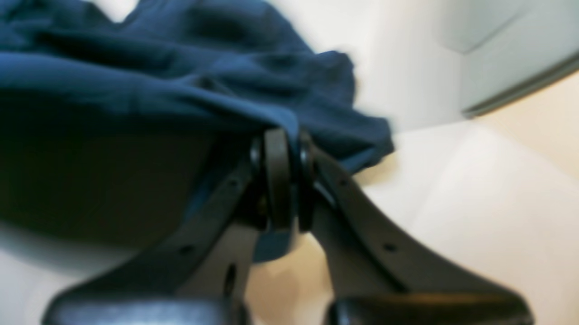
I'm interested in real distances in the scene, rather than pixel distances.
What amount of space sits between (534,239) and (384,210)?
21.5cm

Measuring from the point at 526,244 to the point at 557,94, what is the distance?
0.243m

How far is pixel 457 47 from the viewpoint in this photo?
0.342m

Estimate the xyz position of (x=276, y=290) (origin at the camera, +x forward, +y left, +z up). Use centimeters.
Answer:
(23.7, 1.3, -12.2)

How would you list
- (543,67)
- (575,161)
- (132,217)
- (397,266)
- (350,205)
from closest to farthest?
(397,266), (350,205), (132,217), (543,67), (575,161)

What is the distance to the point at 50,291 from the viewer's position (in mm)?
198

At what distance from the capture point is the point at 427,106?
0.315 metres

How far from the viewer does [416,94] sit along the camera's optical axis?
1.033 feet

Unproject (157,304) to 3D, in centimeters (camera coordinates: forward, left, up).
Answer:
(3.6, 2.0, -2.1)

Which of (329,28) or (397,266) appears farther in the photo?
(329,28)

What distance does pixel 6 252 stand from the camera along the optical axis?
193mm

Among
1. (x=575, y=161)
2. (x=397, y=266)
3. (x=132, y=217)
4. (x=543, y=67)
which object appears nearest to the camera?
(x=397, y=266)

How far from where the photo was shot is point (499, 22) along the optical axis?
33.9 cm

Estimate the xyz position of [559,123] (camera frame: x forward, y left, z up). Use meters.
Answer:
(0.360, -0.399, 0.059)

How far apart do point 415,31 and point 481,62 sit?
0.357ft

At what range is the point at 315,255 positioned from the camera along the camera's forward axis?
249 millimetres

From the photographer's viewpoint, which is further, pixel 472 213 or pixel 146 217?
pixel 472 213

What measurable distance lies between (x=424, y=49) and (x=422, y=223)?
227 millimetres

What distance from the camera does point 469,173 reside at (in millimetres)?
310

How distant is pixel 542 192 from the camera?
32.9 centimetres

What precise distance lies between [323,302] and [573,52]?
34.4 centimetres

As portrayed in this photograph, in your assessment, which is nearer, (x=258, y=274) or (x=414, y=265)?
(x=414, y=265)

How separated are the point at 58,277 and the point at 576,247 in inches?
23.07
